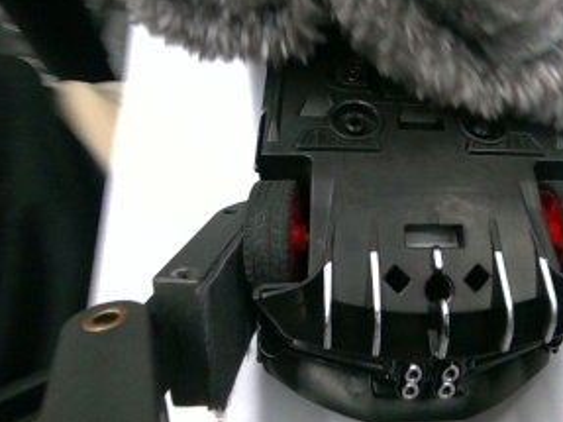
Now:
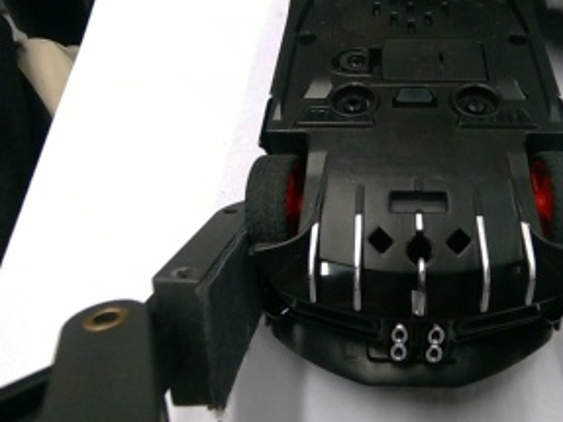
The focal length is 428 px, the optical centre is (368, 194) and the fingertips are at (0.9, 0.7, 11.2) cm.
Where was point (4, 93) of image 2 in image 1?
[55, 143]
